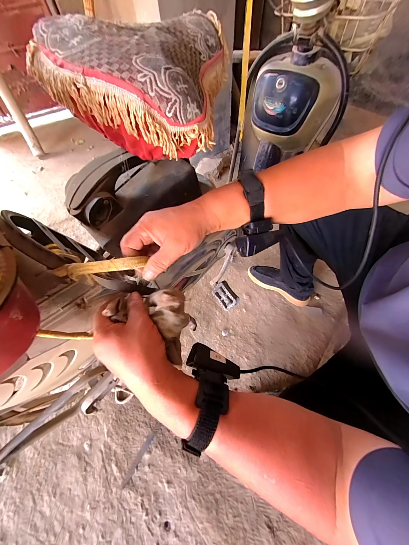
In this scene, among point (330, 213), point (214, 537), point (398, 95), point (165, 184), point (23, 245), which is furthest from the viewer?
point (398, 95)

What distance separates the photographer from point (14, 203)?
1299mm

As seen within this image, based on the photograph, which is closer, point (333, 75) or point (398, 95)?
point (333, 75)

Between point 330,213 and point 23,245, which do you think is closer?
point 23,245

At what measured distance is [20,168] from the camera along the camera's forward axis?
5.192 ft

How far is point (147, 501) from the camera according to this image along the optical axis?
0.566 meters

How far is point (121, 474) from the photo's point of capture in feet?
1.963

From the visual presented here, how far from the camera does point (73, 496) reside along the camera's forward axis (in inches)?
22.67

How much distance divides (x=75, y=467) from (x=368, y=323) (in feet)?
2.797

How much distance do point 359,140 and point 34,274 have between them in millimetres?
472

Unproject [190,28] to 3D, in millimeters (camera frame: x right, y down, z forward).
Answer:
(-19, -334, 282)

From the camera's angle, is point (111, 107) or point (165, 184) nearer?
point (111, 107)

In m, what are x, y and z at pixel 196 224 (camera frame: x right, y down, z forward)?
(-0.011, -0.062, 0.266)

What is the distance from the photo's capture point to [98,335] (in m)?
0.246

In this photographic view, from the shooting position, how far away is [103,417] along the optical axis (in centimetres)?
68.8

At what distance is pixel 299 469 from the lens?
18.9cm

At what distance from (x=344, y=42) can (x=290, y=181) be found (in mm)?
633

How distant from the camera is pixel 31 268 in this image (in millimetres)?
306

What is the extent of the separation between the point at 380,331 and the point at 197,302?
698 millimetres

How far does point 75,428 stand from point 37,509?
184 millimetres

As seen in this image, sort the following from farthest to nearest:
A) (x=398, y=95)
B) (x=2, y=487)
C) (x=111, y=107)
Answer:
1. (x=398, y=95)
2. (x=2, y=487)
3. (x=111, y=107)

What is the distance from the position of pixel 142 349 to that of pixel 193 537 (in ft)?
2.192

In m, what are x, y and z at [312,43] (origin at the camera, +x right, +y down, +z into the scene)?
(0.269, -0.573, 0.515)
